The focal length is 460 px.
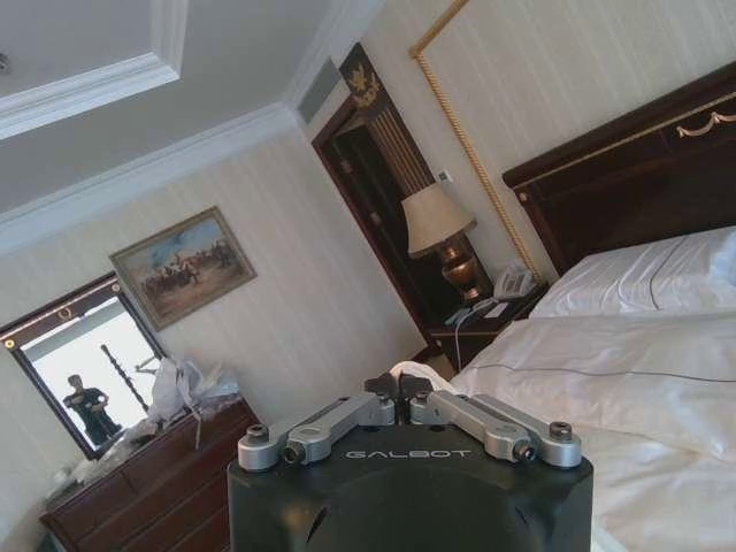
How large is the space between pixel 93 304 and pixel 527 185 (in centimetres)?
272.8

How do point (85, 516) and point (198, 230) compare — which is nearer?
point (85, 516)

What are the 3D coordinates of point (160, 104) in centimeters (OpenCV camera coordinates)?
(-121.0, -102.6, 258.9)

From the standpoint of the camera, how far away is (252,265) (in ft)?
11.325

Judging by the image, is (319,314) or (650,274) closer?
(650,274)

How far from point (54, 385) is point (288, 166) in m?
2.221

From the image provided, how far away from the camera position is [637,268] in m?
1.717

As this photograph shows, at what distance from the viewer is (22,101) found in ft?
6.735

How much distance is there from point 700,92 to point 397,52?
1.533 meters

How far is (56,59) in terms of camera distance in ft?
6.439

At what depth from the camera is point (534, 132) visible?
2108mm

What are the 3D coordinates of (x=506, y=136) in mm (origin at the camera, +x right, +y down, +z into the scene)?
(670, -722, 2235)

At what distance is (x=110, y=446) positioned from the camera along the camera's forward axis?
2824mm

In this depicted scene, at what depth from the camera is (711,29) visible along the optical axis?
143.0 centimetres

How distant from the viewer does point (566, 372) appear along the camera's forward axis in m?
1.362

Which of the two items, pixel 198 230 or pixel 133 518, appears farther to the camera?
pixel 198 230

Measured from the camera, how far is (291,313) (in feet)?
11.621

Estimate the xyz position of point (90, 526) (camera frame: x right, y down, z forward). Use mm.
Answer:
(-1513, 1315, 2422)

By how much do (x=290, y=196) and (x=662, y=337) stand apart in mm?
2932

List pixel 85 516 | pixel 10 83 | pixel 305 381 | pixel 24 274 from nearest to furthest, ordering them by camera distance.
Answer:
pixel 10 83, pixel 85 516, pixel 24 274, pixel 305 381

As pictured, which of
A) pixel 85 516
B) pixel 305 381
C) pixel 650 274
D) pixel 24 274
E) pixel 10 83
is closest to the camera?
pixel 650 274

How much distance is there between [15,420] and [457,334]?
8.751 ft

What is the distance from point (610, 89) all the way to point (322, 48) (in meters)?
1.903
